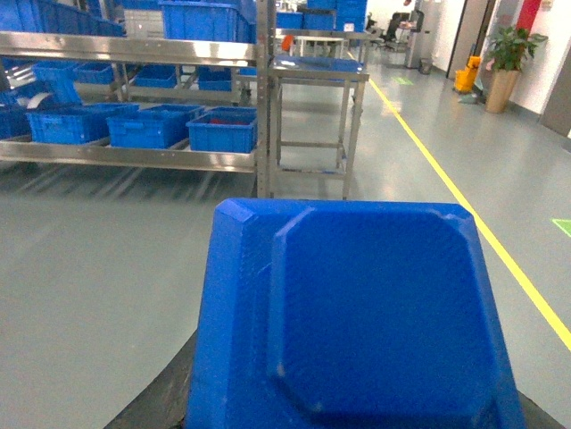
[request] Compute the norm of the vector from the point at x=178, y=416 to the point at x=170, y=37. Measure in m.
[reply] 1.939
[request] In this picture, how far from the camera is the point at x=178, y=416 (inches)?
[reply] 2.5
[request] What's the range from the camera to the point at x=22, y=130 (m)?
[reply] 2.160
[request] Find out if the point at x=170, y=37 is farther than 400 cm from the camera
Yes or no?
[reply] no
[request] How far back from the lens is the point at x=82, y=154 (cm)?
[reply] 198.6
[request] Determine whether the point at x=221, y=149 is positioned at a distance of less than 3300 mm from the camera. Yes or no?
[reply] yes
